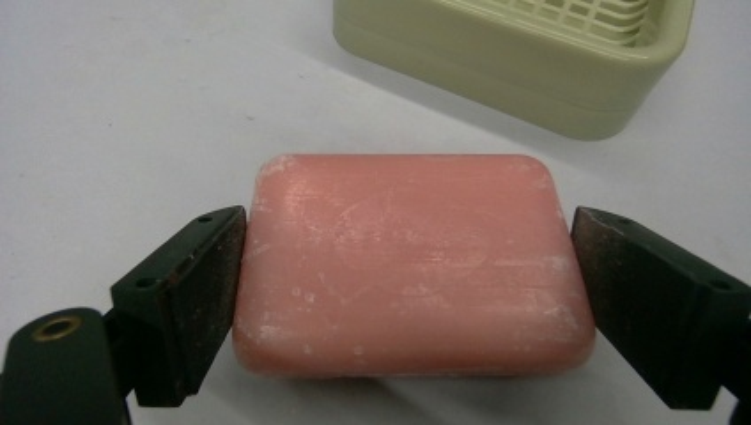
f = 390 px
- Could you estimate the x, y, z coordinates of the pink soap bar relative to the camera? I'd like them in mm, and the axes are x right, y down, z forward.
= [7, 13, 73]
